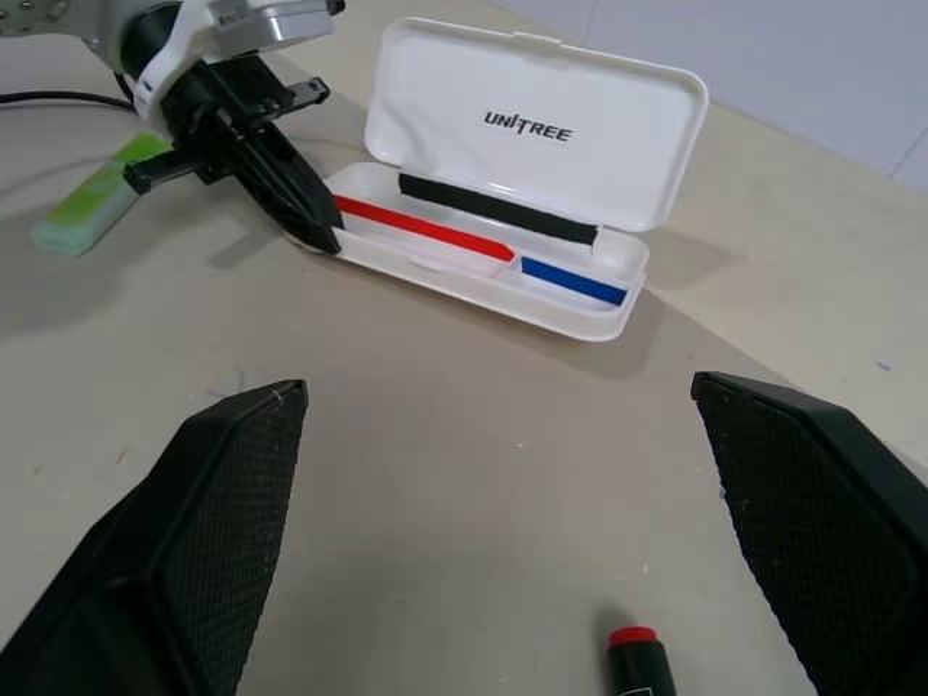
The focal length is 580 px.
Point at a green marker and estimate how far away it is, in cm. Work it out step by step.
Location: (81, 218)
Edge pixels: (88, 179), (120, 214)
Span in pixels = sqrt((120 - 88)^2 + (214 - 179)^2) = 47 px
Real span: about 2.5 cm
Depth = focal length * real span / span in pixels = 580 * 2.5 / 47 = 30.9 cm
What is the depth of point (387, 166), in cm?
37.4
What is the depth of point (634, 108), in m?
0.312
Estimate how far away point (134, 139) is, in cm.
35.2
